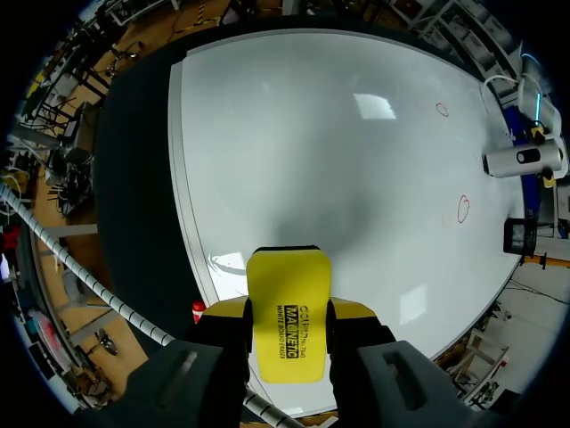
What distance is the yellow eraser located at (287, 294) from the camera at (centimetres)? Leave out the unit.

9.3

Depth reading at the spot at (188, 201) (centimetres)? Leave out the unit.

16.3

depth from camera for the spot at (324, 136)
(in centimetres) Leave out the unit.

17.2

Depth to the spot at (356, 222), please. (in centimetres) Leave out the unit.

17.6

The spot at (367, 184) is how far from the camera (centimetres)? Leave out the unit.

17.6

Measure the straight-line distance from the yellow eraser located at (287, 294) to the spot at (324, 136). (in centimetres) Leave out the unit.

14.9

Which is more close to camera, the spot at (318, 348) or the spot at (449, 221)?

spot at (318, 348)

